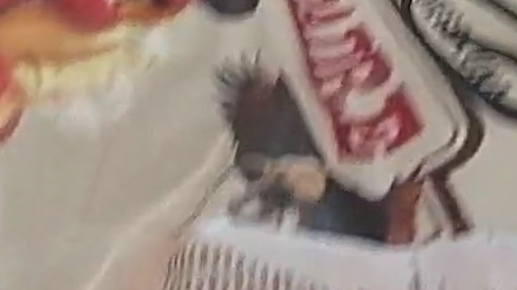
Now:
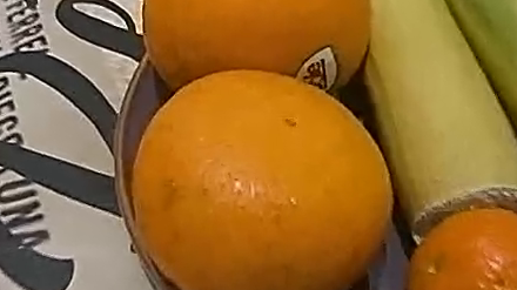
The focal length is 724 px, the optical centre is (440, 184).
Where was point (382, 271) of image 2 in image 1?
out of view
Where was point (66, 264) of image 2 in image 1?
out of view
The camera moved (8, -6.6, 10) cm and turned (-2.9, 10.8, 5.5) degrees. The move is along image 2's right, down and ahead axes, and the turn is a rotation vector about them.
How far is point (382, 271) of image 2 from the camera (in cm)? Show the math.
In image 1: out of view, so can't triangulate
Depth by eye ≈ 19.8 cm
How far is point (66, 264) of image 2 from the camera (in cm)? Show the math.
In image 1: out of view, so can't triangulate
Depth by eye ≈ 17.9 cm
